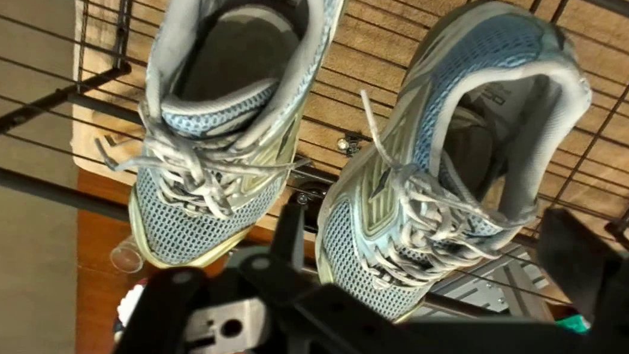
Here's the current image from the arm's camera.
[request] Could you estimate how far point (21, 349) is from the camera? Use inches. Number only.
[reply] 78.8
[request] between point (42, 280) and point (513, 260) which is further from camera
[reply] point (42, 280)
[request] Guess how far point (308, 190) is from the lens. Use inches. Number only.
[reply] 27.0
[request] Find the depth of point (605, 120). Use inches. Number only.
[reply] 23.1
